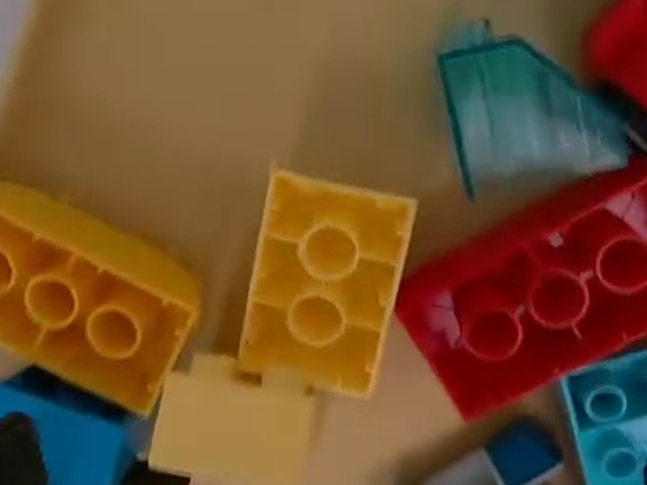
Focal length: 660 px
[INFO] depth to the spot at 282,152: 16.7 cm
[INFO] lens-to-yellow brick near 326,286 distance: 15.6 cm
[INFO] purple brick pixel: purple brick not visible
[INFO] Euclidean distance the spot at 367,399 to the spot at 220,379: 5.1 cm
